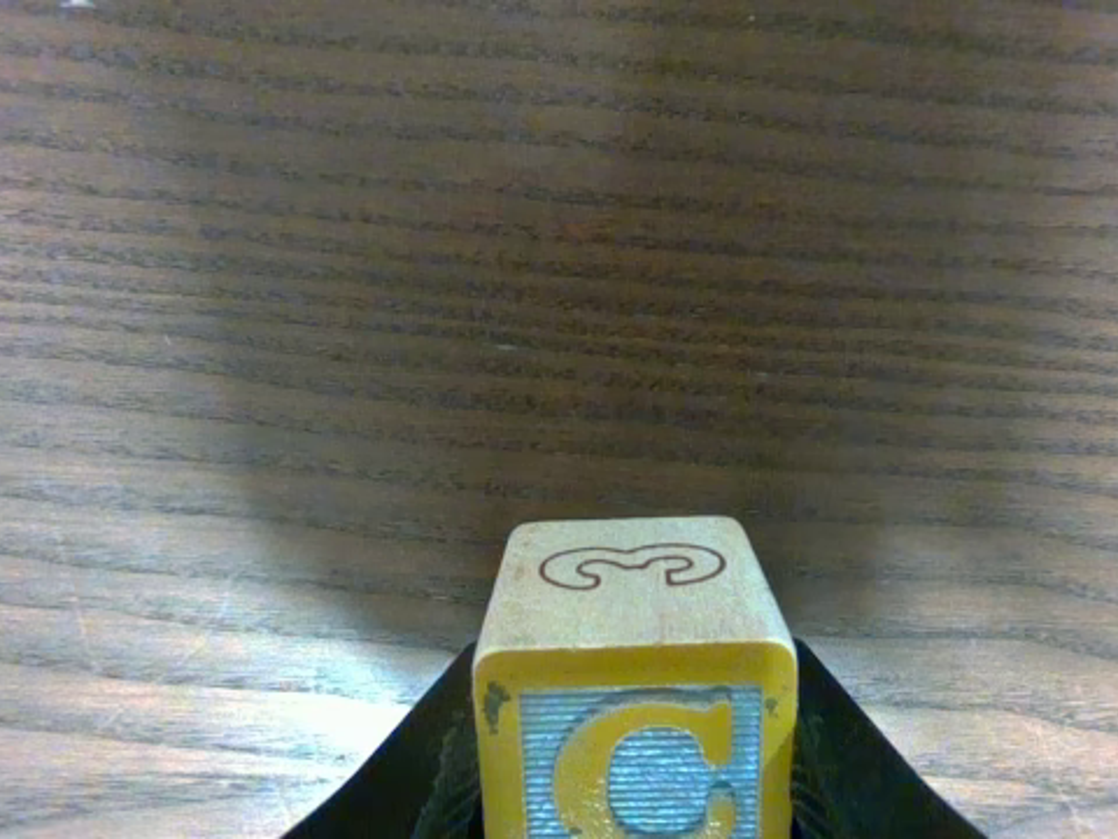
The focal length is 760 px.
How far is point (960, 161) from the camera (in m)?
0.087
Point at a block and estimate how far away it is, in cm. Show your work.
Location: (632, 651)
Edges: (473, 678), (795, 678)
Apparent span = 795 − 473 = 322 px
Physical span ≈ 3.0 cm
Distance = focal length × physical span ÷ apparent span = 760 × 3.0 ÷ 322 = 7.1 cm
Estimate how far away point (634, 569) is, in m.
0.083
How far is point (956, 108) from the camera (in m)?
0.085
